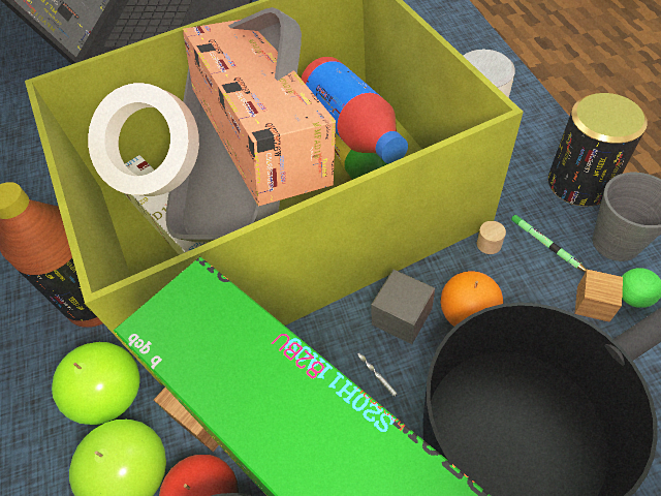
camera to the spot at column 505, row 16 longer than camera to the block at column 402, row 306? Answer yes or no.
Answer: Yes
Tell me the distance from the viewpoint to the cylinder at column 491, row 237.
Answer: 58.9 cm
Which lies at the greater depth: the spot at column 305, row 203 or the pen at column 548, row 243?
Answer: The pen at column 548, row 243
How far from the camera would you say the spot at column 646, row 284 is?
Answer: 52.7 cm
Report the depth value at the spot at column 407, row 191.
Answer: 49.8 cm
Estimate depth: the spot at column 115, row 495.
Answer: 43.9 cm
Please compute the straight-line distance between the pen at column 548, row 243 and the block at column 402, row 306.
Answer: 19.6 cm
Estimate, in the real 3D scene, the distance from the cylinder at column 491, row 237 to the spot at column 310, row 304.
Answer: 20.8 cm
